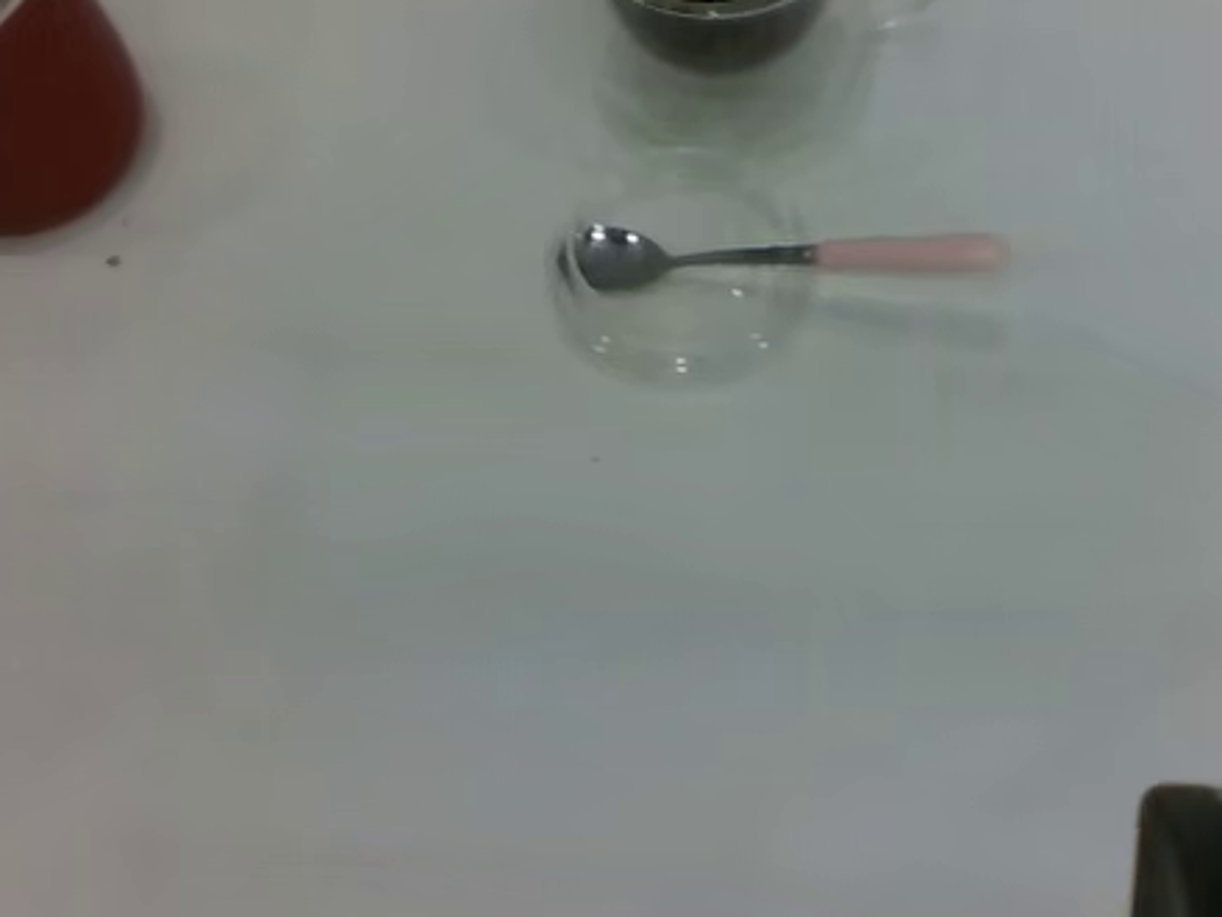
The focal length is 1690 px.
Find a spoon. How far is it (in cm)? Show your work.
Pixel: (617, 259)
Opposite edges: (573, 257), (1006, 257)
Size in the image = 1006 - 573 = 433 px
True size: about 14.5 cm
Distance from the camera = focal length * true size / size in the image = 1690 * 14.5 / 433 = 56.6 cm
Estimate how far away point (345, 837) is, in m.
0.480
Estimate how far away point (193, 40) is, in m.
0.633
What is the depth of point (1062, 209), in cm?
57.1
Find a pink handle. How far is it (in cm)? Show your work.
Pixel: (945, 254)
Opposite edges: (817, 254), (1006, 254)
Size in the image = 1006 - 817 = 189 px
True size: about 6.3 cm
Distance from the camera = focal length * true size / size in the image = 1690 * 6.3 / 189 = 56.3 cm
